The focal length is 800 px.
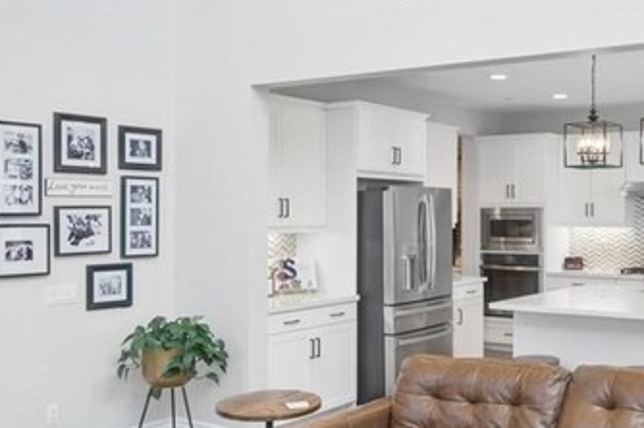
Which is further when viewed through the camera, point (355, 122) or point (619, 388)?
point (355, 122)

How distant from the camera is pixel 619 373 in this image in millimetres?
3162

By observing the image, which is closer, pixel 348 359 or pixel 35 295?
pixel 35 295

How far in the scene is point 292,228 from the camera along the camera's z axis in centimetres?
610

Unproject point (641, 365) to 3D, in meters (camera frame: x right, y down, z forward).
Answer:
(2.07, 0.99, 5.01)

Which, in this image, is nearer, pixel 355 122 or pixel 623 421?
pixel 623 421

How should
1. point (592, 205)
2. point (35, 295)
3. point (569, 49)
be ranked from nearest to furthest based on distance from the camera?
point (569, 49)
point (35, 295)
point (592, 205)

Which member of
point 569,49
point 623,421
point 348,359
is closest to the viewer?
point 623,421

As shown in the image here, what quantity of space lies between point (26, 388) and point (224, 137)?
1.88 meters

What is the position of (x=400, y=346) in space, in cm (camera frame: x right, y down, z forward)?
(62, 105, 633)

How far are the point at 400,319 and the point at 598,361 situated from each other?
1660 mm

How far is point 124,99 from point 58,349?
5.18 feet

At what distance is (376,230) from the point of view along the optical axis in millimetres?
6298

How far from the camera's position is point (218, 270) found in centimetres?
531

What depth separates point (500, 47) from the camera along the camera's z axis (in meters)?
4.09

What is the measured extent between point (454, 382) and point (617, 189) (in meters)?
5.66

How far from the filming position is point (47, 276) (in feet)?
15.9

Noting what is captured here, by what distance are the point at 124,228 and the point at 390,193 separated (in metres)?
2.07

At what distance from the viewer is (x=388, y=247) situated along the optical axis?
6.24 metres

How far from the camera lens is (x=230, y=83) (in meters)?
5.26

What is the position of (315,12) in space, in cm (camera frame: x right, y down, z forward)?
(-3, -121, 488)

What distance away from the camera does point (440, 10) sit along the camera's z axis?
4331mm

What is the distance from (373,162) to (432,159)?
60.3 inches
